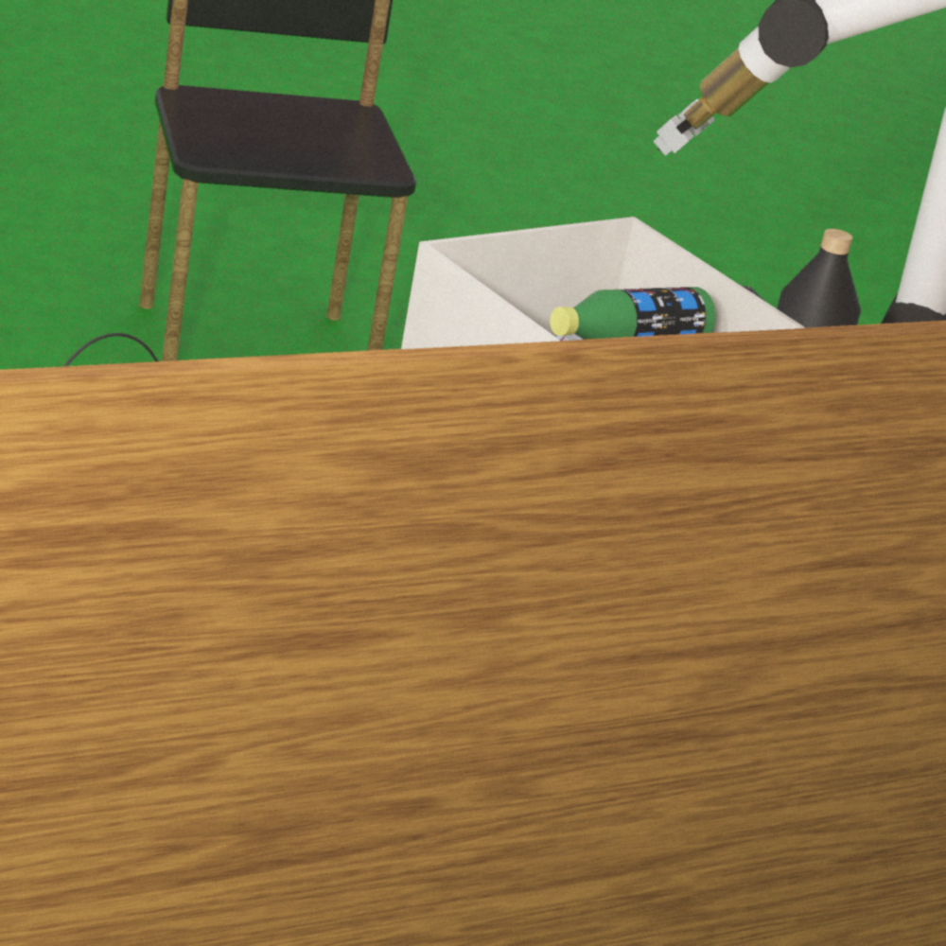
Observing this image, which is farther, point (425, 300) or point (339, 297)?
point (339, 297)

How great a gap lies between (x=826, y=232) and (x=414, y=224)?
110.22 inches

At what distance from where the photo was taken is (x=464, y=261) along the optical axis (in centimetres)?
250.6

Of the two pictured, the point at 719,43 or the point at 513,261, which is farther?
the point at 719,43

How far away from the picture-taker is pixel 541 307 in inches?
102.72

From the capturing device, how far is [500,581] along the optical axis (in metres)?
1.924

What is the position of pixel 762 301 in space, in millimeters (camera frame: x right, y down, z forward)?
(312, -185, 2479)

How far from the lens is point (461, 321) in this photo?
2423 millimetres

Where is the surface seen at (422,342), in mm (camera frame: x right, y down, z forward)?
(-55, -141, 2488)

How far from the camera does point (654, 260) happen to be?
2608 millimetres

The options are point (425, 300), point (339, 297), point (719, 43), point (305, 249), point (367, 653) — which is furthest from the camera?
point (719, 43)

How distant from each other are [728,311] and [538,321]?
8.96 inches

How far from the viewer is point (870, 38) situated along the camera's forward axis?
7115mm

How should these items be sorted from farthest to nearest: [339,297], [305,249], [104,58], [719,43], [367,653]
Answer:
[719,43], [104,58], [305,249], [339,297], [367,653]

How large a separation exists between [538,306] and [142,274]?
2229mm

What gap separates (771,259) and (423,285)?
299.4cm

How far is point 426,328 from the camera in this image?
8.129 feet

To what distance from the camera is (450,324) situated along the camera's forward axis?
2439 mm

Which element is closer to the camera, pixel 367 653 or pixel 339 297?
pixel 367 653

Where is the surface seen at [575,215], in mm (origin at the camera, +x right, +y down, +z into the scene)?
(241, -604, 5391)

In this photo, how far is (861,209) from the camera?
5.753 metres

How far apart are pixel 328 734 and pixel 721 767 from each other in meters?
0.429

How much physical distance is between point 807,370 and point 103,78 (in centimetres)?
399.3
